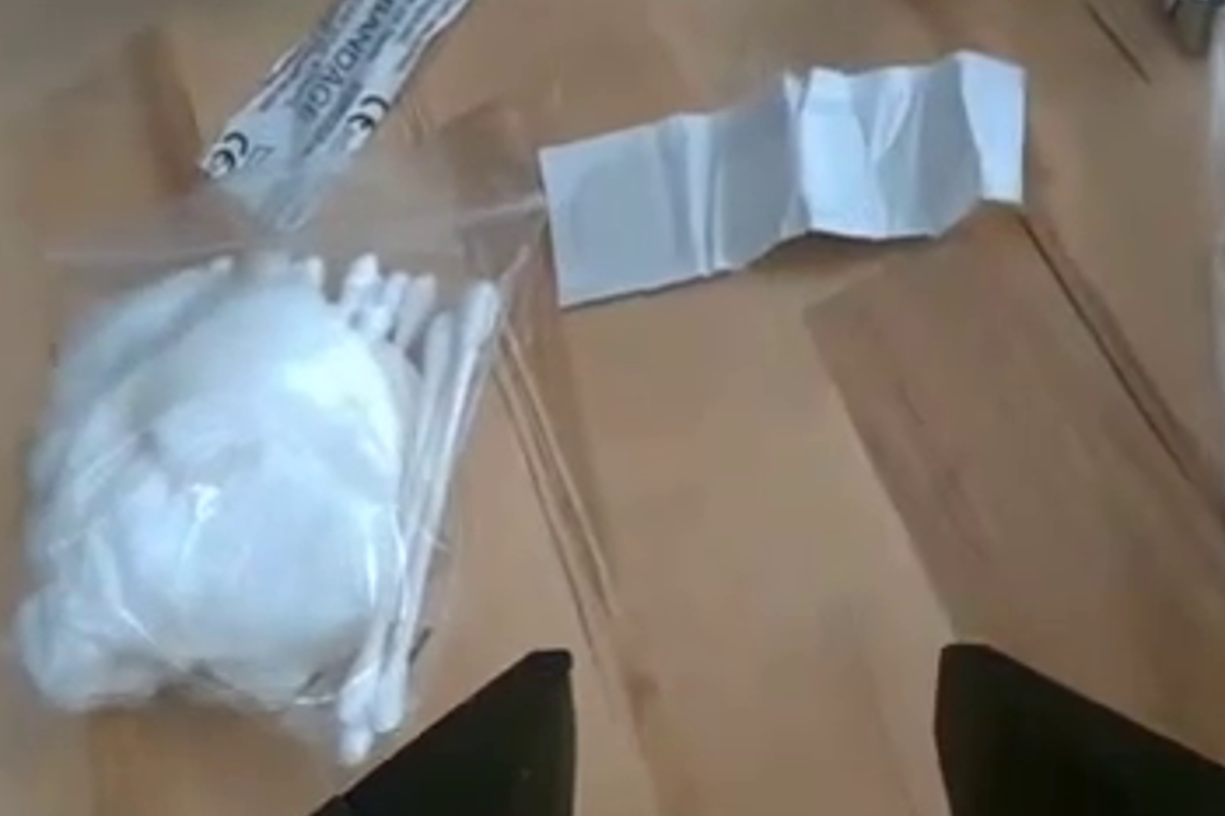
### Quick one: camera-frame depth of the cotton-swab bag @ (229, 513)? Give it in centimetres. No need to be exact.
17 centimetres.

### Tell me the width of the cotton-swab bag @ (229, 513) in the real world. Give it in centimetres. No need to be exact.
7 centimetres.

